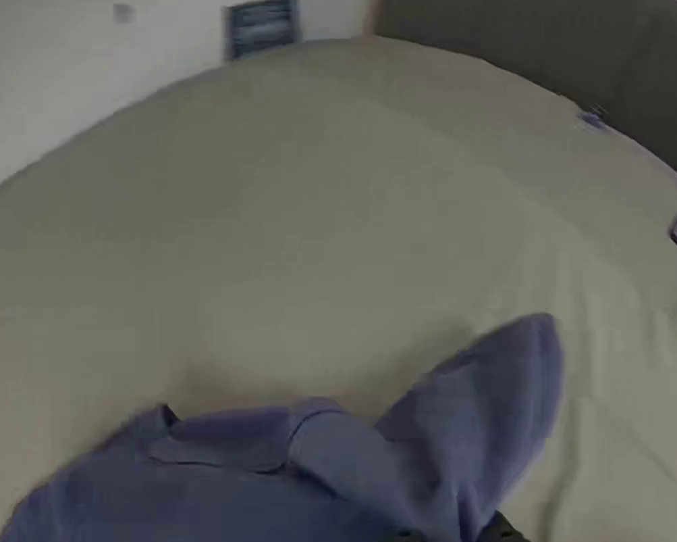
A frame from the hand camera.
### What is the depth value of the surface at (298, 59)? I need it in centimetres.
71.4 cm

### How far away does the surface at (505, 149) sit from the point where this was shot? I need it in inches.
18.2 in

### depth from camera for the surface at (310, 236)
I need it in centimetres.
35.4 cm

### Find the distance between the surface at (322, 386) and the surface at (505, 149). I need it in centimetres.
38.9 cm

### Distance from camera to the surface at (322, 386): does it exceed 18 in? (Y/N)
N

